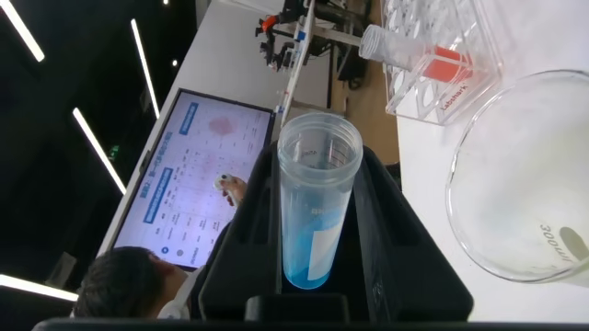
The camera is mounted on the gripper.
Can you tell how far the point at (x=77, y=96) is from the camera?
approx. 395.8 centimeters

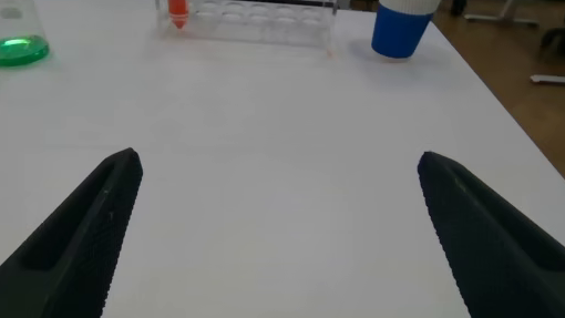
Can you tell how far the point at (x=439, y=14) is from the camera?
approx. 287.4 centimeters

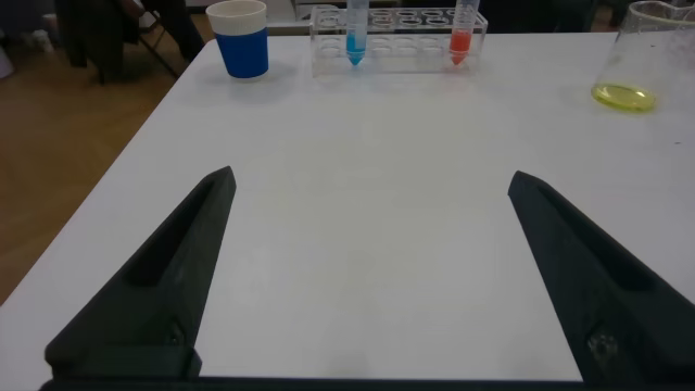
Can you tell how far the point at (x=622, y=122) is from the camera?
approx. 41.5 centimeters

